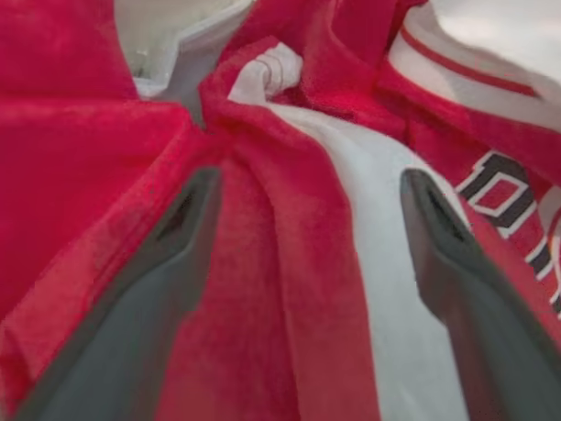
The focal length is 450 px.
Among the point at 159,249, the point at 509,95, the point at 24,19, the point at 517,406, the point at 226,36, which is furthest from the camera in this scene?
the point at 226,36

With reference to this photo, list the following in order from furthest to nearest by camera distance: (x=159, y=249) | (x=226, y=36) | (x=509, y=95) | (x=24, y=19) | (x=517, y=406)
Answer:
1. (x=226, y=36)
2. (x=509, y=95)
3. (x=24, y=19)
4. (x=159, y=249)
5. (x=517, y=406)

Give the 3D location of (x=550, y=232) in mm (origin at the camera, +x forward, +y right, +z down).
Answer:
(164, 100, 8)

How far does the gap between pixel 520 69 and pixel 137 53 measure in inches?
5.08

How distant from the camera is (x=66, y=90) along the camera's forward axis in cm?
12.9

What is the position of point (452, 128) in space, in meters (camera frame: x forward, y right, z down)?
(0.157, 0.062, -0.029)

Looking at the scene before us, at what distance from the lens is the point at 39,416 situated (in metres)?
0.06

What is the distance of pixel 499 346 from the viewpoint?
0.225 ft

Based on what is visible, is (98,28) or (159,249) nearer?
(159,249)

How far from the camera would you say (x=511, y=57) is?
124mm

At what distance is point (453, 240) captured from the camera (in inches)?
3.42

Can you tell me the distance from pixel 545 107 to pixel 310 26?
0.09 meters

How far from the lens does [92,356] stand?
0.07 m

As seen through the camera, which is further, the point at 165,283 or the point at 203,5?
the point at 203,5

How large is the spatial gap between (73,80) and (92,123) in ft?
0.05

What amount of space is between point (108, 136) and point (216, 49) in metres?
0.06

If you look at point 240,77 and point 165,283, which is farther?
point 240,77

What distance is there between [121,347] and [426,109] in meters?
0.13

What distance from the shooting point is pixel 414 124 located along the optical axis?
0.16 m

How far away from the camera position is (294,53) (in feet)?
0.53

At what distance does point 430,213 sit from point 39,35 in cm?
11.1

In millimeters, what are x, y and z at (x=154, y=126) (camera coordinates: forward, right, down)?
(133, -37, -25)

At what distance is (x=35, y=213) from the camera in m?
0.13
